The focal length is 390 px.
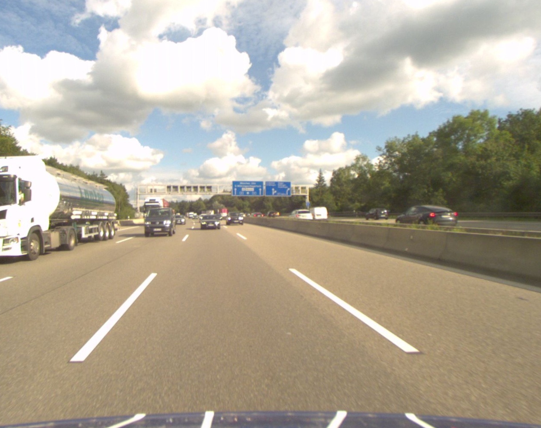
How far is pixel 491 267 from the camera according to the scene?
32.4ft

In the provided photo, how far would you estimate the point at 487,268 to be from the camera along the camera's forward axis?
993 cm

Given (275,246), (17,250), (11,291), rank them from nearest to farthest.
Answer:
(11,291), (17,250), (275,246)

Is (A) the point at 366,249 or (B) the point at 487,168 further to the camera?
(B) the point at 487,168

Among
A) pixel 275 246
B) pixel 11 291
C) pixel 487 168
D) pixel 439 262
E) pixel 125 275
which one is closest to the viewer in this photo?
pixel 11 291

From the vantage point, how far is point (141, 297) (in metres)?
7.48

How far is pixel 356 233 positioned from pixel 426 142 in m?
51.0

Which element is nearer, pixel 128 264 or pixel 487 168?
pixel 128 264

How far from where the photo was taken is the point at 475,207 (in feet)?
167

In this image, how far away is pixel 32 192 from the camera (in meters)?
12.7

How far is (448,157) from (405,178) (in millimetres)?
8874

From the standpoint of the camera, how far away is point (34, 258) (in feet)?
41.7

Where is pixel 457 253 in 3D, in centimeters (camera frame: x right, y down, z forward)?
(476, 106, 1126)

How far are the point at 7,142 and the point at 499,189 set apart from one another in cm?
7959

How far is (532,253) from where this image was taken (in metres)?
8.89

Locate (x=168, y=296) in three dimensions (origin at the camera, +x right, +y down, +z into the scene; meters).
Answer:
(-2.11, 1.67, 7.62)

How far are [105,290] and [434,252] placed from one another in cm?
923

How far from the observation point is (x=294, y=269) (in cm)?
1112

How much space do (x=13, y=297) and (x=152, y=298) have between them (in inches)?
120

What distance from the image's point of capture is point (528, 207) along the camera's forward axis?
145ft

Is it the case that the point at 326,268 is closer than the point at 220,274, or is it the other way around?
the point at 220,274

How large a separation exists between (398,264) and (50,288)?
30.6ft

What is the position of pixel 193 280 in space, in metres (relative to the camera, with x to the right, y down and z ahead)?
(-1.94, 1.62, 9.27)
